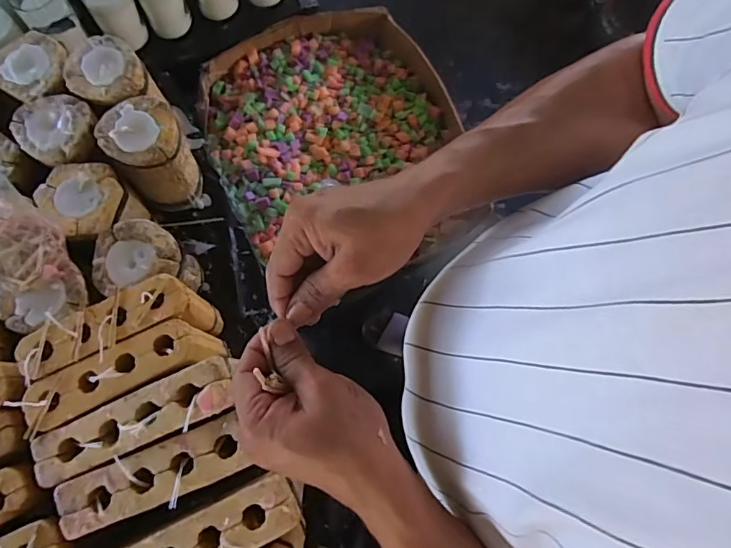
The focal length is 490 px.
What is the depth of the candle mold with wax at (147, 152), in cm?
62.8
